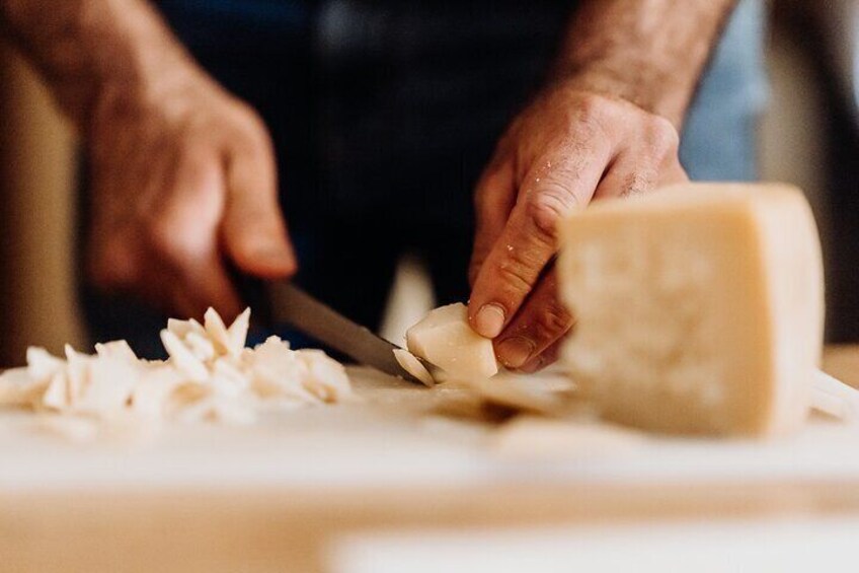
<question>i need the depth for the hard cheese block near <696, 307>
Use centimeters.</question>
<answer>49.1 cm</answer>
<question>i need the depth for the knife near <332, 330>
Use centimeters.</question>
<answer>68.9 cm</answer>
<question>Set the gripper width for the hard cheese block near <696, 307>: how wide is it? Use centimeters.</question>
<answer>9.4 cm</answer>
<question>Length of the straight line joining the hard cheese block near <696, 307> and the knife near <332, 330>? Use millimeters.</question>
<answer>244 mm</answer>
